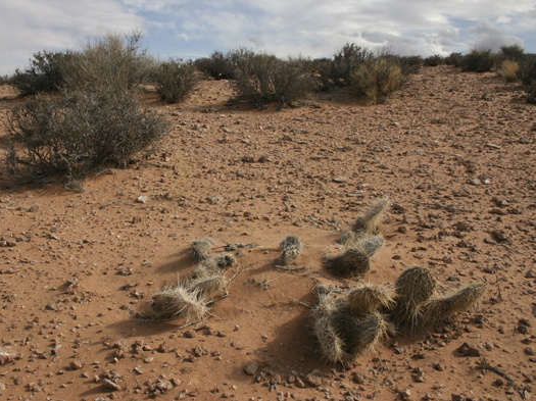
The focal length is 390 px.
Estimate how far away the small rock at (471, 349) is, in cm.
295.3
